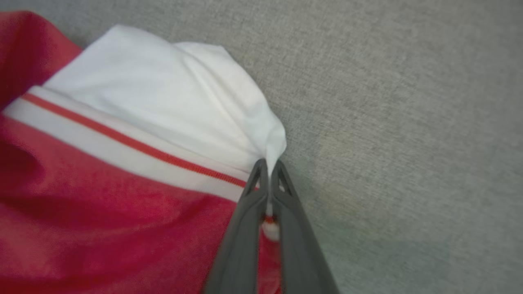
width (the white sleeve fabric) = 0.054 m
